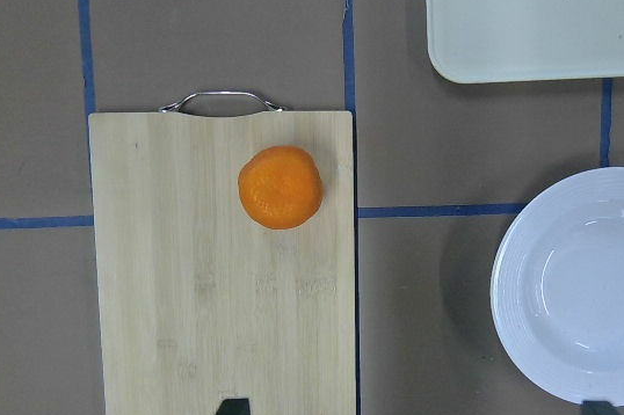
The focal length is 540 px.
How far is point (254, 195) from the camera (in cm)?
43.3
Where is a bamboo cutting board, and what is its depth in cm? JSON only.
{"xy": [224, 292], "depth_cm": 50.7}
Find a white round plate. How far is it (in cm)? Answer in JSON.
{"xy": [609, 285], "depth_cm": 51.8}
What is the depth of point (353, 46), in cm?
49.6
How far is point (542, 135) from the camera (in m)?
0.507
